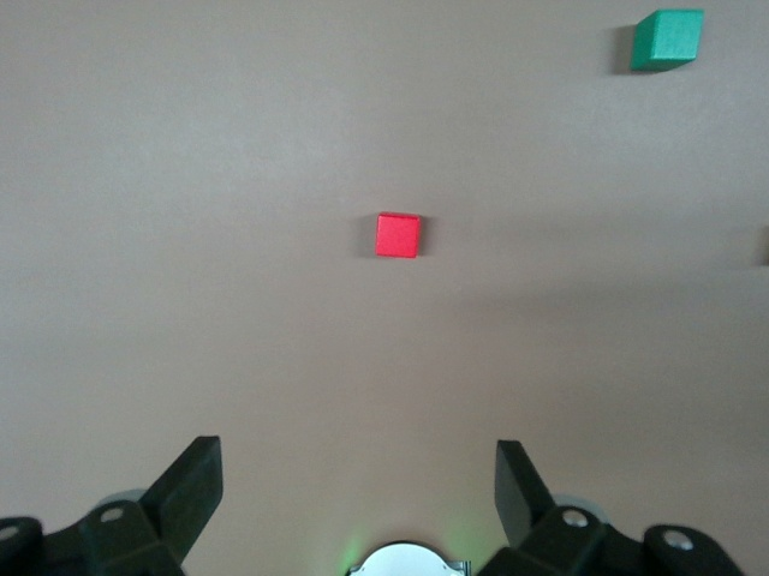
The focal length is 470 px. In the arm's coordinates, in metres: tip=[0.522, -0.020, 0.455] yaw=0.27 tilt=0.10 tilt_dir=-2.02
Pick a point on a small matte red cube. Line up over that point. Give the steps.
Small matte red cube: pixel (397, 228)
Going straight down, the gripper lands at: (404, 281)
Offset right in the image ≈ -0.007 m
Offset up in the image ≈ 0.072 m
Image right, in the arm's axes = (cos(yaw), sin(yaw)) = (cos(0.27), sin(0.27)) = (0.964, 0.267)
Image up, in the arm's axes = (-sin(yaw), cos(yaw)) = (-0.267, 0.964)
Move = offset right · image right + offset up · image up = -0.007 · (0.964, 0.267) + 0.072 · (-0.267, 0.964) = (-0.026, 0.068) m
Goal = tip + move = (0.522, -0.020) + (-0.026, 0.068) = (0.496, 0.048) m
Length of the move = √((-0.026)² + 0.068²) = 0.073 m
Lined up before moving (within 0.02 m)? 0.073 ≥ 0.02, so no
